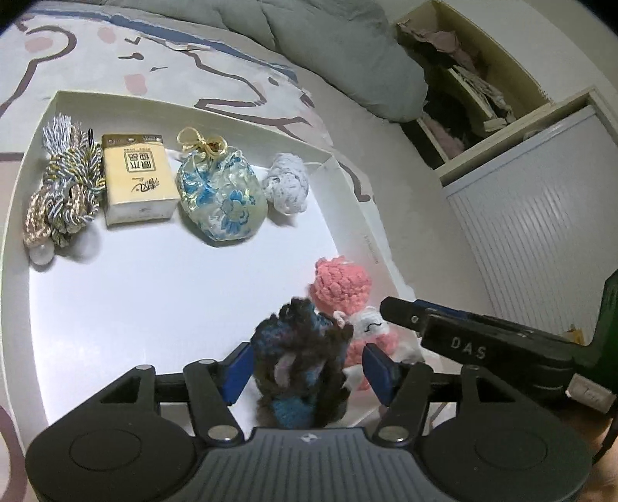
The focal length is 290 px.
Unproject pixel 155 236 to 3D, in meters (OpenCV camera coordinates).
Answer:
(-0.112, -0.033, 0.188)

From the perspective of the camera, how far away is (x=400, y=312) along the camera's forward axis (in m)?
0.176

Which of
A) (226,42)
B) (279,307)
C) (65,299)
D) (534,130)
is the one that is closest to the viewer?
(65,299)

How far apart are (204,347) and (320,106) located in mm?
571

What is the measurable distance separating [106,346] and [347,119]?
0.699m

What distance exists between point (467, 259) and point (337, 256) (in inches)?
28.94

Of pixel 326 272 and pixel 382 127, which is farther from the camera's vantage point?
pixel 382 127

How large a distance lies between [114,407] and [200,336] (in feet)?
0.409

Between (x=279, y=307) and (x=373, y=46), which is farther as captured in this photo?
(x=373, y=46)

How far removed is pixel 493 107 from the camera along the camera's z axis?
2.617 ft

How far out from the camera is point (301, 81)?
0.551 meters

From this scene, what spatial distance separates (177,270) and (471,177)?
1.095 metres

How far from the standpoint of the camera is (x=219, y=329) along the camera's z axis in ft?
0.646

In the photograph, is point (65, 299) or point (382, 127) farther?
point (382, 127)

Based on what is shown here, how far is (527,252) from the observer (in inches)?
32.05

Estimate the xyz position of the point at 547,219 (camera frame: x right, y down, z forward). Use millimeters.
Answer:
(849, -222, 746)

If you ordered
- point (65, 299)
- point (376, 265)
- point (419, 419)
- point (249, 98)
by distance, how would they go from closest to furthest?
point (419, 419)
point (65, 299)
point (376, 265)
point (249, 98)

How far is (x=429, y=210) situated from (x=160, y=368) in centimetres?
77.9

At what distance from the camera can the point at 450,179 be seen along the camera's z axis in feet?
3.183

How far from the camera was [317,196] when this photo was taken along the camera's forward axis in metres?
0.354

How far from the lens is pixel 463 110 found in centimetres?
103.7

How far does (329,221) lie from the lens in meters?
0.346

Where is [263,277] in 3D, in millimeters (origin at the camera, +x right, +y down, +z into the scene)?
(-39, -4, 244)
